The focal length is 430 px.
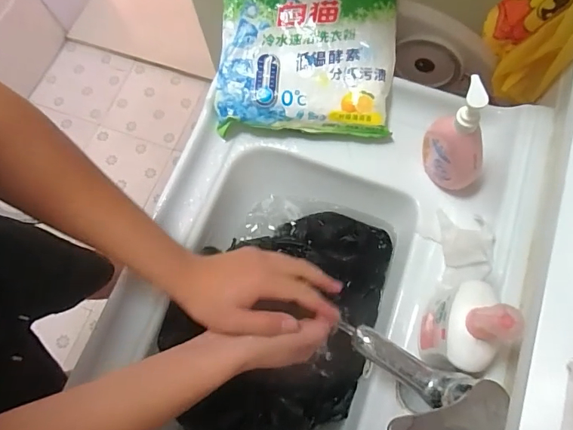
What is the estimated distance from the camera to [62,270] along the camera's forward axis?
30.56 inches

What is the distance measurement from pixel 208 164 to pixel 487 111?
16.42 inches

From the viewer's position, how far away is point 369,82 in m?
0.604

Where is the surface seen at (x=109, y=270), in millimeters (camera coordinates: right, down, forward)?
(-380, 119, 953)

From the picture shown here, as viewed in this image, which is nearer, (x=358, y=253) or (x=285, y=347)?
(x=285, y=347)

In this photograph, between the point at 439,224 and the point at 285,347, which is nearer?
the point at 285,347

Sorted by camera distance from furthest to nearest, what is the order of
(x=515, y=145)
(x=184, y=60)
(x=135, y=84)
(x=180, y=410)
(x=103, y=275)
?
(x=184, y=60) → (x=135, y=84) → (x=103, y=275) → (x=515, y=145) → (x=180, y=410)

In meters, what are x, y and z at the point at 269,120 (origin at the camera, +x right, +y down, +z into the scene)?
(-0.024, -0.138, 0.622)

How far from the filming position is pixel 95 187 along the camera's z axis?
41.0cm

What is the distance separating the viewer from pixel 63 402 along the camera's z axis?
38.6 cm

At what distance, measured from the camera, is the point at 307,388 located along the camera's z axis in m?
0.586

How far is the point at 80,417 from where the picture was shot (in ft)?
1.214

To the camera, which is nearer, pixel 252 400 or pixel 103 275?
pixel 252 400

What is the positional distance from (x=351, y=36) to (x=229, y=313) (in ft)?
1.418

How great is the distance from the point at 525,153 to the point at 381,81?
0.220 metres

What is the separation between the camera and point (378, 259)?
2.104ft

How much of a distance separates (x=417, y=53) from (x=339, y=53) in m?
0.175

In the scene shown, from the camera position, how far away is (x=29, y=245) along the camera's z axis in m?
0.715

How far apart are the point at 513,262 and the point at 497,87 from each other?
0.306 metres

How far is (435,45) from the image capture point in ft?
2.227

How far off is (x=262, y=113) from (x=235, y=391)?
382mm

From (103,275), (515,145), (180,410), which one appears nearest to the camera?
(180,410)

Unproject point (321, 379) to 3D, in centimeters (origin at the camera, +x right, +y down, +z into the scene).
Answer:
(4.8, 22.4, 58.9)
